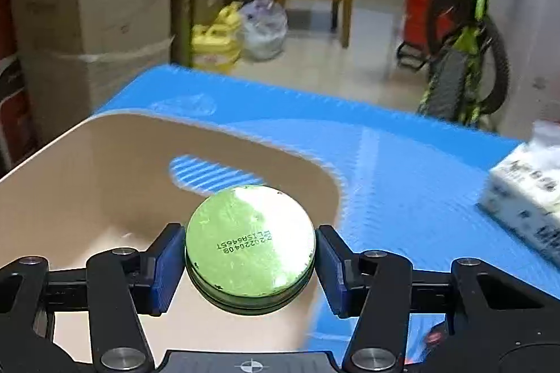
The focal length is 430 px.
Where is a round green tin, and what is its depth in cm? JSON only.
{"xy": [251, 245], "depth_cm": 12.2}
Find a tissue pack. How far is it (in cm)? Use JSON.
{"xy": [544, 200], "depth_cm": 35.4}
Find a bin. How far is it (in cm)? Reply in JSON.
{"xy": [72, 188], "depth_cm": 31.3}
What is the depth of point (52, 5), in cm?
88.0
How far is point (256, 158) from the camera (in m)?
0.30
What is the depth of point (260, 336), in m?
0.29
